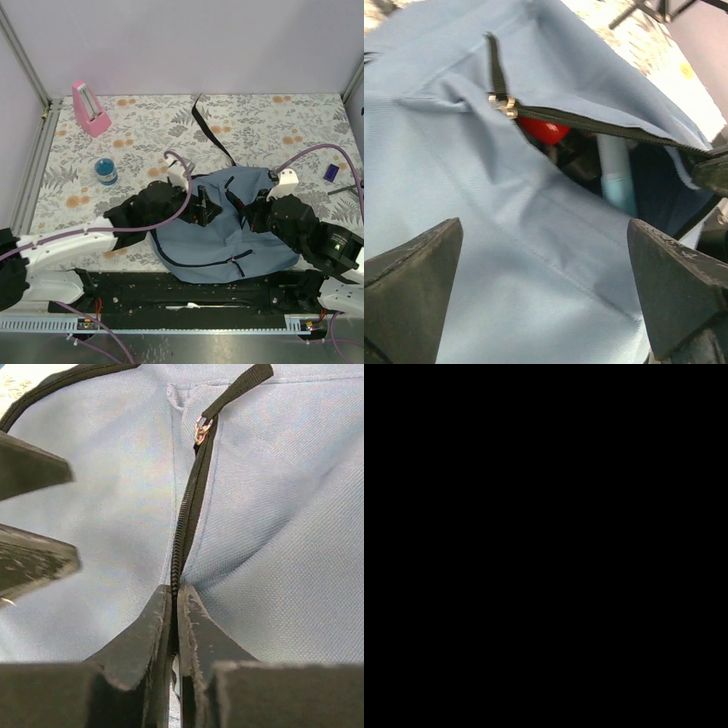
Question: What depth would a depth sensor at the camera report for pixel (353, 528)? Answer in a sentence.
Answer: Pixel (353, 528) has a depth from the camera of 22.3cm.

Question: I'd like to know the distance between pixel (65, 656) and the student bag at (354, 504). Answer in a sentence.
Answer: The actual distance between pixel (65, 656) and the student bag at (354, 504) is close to 20.3cm.

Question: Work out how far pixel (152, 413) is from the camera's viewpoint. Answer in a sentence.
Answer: Along the camera's viewing axis, pixel (152, 413) is 28.3cm out.

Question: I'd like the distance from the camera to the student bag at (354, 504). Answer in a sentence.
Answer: Along the camera's viewing axis, the student bag at (354, 504) is 22.5cm out.

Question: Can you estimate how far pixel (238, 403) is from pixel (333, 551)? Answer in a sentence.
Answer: Between pixel (333, 551) and pixel (238, 403), the distance is 10.9cm.

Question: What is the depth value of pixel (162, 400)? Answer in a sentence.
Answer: The depth of pixel (162, 400) is 28.0cm.

